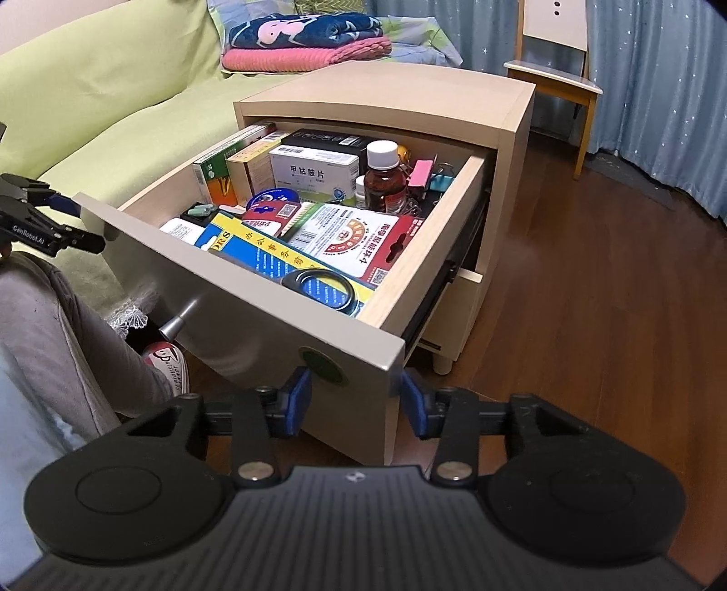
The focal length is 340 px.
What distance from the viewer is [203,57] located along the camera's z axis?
2.985ft

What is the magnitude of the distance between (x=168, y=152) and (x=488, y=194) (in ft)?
1.717

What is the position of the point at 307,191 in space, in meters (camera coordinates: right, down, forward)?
(-0.071, -0.131, 0.397)

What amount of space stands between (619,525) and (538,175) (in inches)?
57.19

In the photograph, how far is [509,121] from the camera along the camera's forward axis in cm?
30.0

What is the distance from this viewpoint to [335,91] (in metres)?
0.396

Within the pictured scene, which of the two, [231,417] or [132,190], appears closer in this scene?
[231,417]

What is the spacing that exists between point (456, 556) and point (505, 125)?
0.353 meters

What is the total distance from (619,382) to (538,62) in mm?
1504

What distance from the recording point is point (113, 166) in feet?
1.613

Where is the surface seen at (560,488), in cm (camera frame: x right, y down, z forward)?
(3.5, 3.4, 4.7)

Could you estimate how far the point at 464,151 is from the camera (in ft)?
1.050

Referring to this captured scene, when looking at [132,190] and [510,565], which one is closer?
[510,565]

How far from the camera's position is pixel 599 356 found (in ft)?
2.166

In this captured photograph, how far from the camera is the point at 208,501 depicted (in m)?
0.046

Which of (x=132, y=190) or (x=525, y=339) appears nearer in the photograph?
(x=132, y=190)

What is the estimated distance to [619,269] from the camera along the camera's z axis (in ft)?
2.758

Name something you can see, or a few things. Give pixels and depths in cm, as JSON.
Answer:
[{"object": "wood floor", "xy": [590, 295], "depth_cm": 78.3}, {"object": "wooden chair", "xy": [554, 77], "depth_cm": 95.1}]
